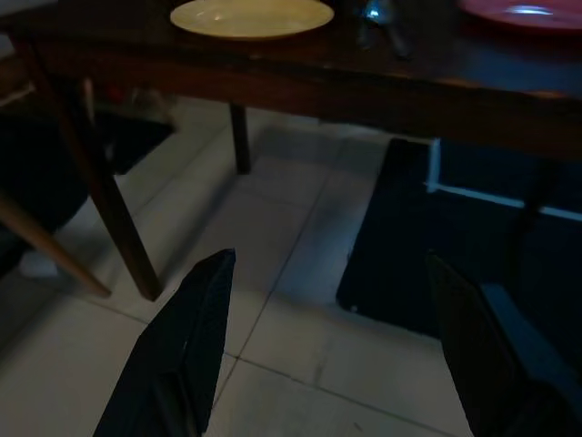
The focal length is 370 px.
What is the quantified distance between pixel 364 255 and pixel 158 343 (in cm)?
96.7

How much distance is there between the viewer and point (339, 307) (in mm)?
899

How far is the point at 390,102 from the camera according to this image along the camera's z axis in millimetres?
379

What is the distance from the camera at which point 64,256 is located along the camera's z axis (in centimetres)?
83.8

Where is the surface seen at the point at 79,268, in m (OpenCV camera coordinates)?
(-0.501, 0.129, 0.869)

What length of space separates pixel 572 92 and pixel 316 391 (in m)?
0.674

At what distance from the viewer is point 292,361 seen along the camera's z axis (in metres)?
0.806

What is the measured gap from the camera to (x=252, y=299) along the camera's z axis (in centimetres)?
92.2

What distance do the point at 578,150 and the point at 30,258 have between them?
118.5 centimetres

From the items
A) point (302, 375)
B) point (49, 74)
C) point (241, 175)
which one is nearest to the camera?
point (49, 74)

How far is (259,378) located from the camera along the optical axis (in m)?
0.782

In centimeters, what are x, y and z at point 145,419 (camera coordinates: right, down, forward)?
(-2.4, 3.3, 5.9)

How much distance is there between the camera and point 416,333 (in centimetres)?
84.2

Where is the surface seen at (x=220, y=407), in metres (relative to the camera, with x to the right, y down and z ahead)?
(-0.143, 0.392, 0.742)

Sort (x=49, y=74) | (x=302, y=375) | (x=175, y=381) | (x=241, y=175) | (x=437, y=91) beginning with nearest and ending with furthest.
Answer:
(x=175, y=381) → (x=437, y=91) → (x=49, y=74) → (x=302, y=375) → (x=241, y=175)

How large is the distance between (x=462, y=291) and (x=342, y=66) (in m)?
0.333

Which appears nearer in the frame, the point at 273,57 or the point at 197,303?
the point at 197,303

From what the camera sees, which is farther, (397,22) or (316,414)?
(316,414)

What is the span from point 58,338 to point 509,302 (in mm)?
1023

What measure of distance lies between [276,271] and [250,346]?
214 mm

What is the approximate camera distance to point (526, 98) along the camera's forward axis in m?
0.329

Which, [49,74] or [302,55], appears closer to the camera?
[302,55]

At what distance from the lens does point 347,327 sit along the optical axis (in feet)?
2.819
